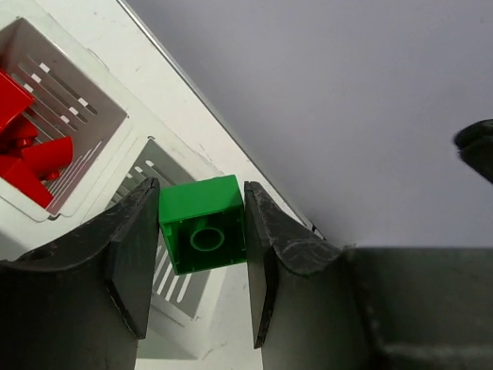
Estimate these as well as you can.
From the tips of the fingers, how far is it to the small green brick?
0.7 in

